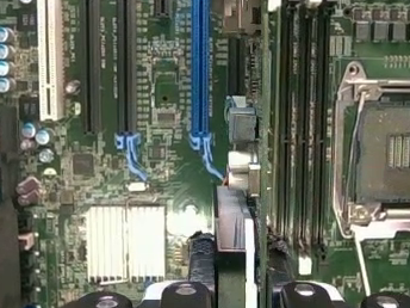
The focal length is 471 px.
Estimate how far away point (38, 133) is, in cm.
26.0
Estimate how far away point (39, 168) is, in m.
0.268
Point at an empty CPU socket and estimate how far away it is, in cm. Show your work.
Location: (402, 150)
Edges: (403, 103), (403, 202)
Size in pixels = 202 - 103 = 99 px
Actual size ≈ 5.8 cm
Distance from the camera = focal length · actual size / size in pixels = 471 · 5.8 / 99 = 27.6 cm
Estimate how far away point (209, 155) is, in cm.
26.5
